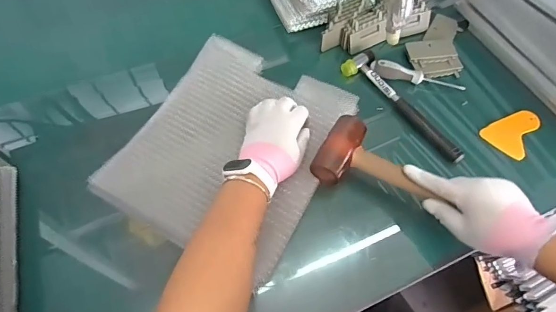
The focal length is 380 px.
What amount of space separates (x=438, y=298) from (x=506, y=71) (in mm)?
744

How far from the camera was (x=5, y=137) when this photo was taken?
85.8 centimetres

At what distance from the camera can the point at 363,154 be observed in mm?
521

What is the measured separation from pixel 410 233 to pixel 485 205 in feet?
0.520

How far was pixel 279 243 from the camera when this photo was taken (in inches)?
19.32

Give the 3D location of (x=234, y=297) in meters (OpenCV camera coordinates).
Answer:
(-0.043, 0.139, 0.371)

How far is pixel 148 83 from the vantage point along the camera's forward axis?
1.241 metres

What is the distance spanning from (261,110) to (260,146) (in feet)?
0.210

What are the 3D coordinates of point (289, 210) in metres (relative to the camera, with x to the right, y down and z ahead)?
(0.015, 0.074, 0.512)

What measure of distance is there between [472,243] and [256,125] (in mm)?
316

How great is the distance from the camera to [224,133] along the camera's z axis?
1.865 ft

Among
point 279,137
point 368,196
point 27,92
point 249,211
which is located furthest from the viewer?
point 27,92

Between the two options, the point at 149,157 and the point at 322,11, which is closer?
the point at 149,157

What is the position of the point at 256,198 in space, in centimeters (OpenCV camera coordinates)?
(-2.6, 5.0, 45.3)

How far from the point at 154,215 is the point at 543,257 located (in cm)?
45.9

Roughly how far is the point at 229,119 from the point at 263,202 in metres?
0.173

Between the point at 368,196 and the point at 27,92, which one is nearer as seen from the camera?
the point at 368,196

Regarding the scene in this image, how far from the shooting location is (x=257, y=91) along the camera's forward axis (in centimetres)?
60.9

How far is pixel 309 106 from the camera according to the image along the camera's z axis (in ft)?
1.955

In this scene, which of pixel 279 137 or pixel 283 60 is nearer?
pixel 279 137

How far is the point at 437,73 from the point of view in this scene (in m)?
0.657

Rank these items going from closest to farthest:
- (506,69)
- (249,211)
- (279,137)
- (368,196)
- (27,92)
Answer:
(249,211)
(279,137)
(368,196)
(506,69)
(27,92)

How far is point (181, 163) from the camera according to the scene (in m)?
0.545
